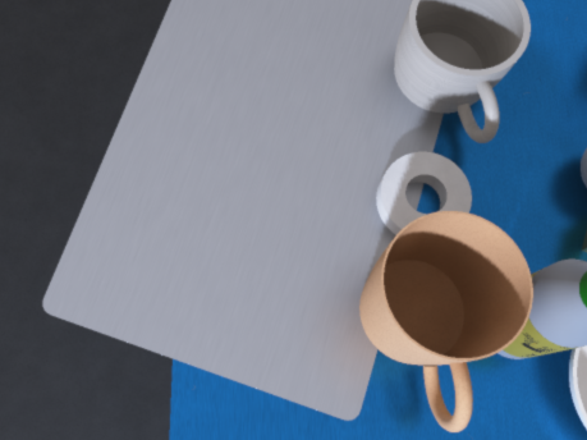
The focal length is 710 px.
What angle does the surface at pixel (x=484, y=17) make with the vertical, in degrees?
3
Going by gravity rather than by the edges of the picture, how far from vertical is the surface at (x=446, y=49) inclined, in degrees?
90
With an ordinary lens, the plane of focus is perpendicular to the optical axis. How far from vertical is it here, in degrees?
74
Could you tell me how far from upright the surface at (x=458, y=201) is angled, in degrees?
90
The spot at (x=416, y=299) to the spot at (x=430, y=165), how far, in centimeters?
10.5
